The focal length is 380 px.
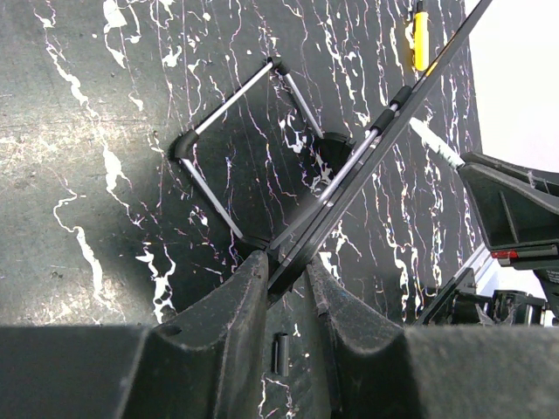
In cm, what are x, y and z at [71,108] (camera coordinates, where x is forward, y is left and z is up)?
(25.2, 13.7, 6.7)

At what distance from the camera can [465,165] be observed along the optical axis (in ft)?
0.98

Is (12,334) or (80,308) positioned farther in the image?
(80,308)

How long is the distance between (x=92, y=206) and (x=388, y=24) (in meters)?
0.46

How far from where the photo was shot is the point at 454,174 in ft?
2.20

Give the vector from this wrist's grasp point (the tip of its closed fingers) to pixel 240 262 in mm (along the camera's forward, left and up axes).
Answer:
(199, 37, -29)

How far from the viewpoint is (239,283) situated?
4.20 inches

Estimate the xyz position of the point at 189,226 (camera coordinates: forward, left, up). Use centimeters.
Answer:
(31.1, 7.4, -1.4)

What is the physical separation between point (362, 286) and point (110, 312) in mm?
311

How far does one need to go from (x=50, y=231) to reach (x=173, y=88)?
13.8cm

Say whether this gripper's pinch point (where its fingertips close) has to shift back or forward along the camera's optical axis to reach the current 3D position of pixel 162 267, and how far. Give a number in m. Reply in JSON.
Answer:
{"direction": "forward", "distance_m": 0.147}

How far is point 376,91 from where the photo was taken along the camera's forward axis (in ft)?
1.63

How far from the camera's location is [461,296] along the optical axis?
645 mm

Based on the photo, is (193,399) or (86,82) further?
(86,82)

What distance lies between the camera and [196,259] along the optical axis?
31.6 cm

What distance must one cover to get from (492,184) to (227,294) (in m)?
0.27

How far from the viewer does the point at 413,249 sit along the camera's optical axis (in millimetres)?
569

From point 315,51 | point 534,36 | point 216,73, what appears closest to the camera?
point 216,73

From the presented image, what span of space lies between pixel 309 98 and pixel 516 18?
1.760ft

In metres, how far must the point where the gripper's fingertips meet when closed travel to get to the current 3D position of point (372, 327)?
0.08

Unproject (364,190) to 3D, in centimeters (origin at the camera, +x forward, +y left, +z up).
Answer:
(48.0, -10.9, 2.4)

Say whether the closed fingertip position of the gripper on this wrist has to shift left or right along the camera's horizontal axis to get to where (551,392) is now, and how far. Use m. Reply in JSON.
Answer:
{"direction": "right", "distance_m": 0.020}

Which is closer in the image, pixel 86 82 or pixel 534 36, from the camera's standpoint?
pixel 86 82

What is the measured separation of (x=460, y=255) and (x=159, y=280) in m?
0.59

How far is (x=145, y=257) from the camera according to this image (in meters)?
0.29

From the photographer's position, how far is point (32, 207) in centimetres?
23.8

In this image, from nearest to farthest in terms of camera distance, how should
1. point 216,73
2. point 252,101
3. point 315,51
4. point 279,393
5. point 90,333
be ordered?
point 90,333 < point 216,73 < point 252,101 < point 279,393 < point 315,51
